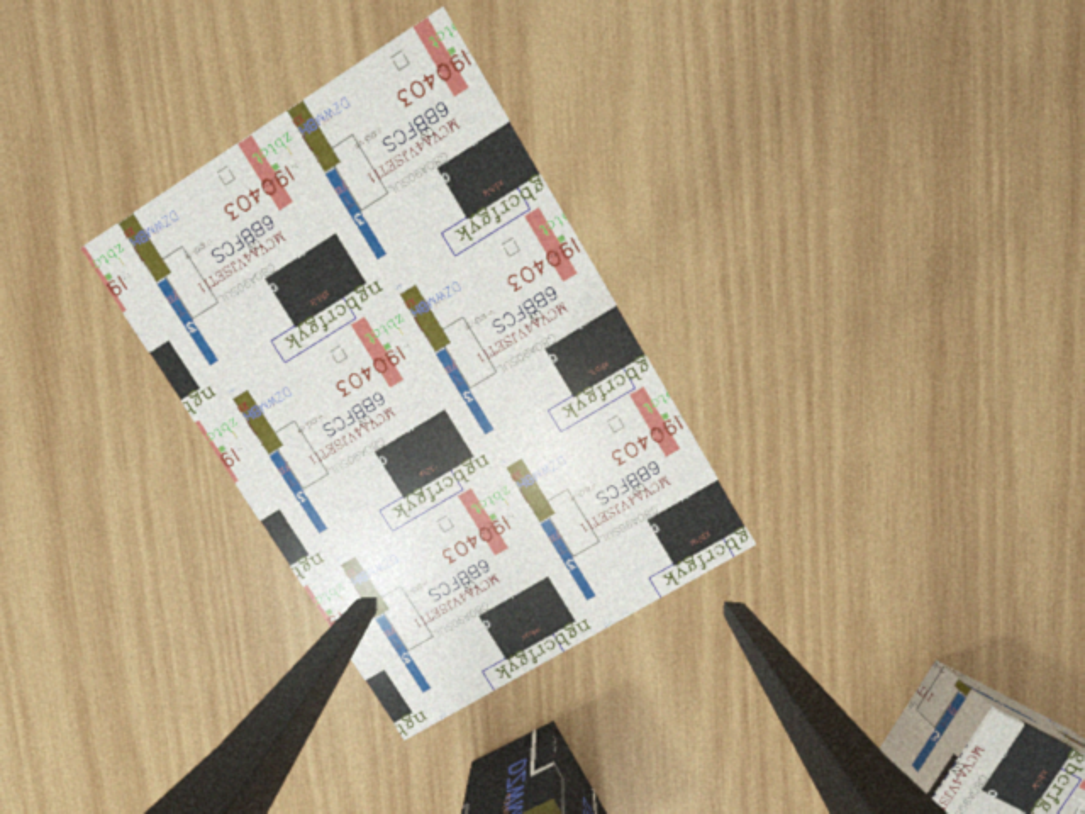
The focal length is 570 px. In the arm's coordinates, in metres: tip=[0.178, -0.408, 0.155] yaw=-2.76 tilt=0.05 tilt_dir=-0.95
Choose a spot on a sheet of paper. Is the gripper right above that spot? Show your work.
Sheet of paper: pixel (421, 379)
Spot straight below the gripper: (552, 494)
Gap right in the image ≈ -0.066 m
Gap up in the image ≈ 0.057 m
Image right, in the arm's axes = (cos(yaw), sin(yaw)) = (cos(-2.76), sin(-2.76)) = (-0.928, -0.372)
Image up, in the arm's axes = (-sin(yaw), cos(yaw)) = (0.372, -0.928)
Move = gap right × image right + gap up × image up = -0.066 × (-0.928, -0.372) + 0.057 × (0.372, -0.928) = (0.082, -0.028) m
Target = tip + move = (0.178, -0.408) + (0.082, -0.028) = (0.260, -0.436) m
Length of the move = √(0.082² + (-0.028)²) = 0.087 m
Lined up (within 0.02 m)? 0.087 ≥ 0.02, so no
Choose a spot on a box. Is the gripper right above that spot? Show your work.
Box: pixel (985, 750)
Spot straight below the gripper: (552, 494)
Gap right in the image ≈ 0.194 m
Gap up in the image ≈ -0.104 m
Image right, in the arm's axes = (cos(yaw), sin(yaw)) = (cos(-2.76), sin(-2.76)) = (-0.928, -0.372)
Image up, in the arm's axes = (-sin(yaw), cos(yaw)) = (0.372, -0.928)
Move = gap right × image right + gap up × image up = 0.194 × (-0.928, -0.372) + (-0.104) × (0.372, -0.928) = (-0.219, 0.024) m
Target = tip + move = (0.178, -0.408) + (-0.219, 0.024) = (-0.041, -0.384) m
Length of the move = √((-0.219)² + 0.024²) = 0.220 m
Lined up (within 0.02 m)? 0.220 ≥ 0.02, so no
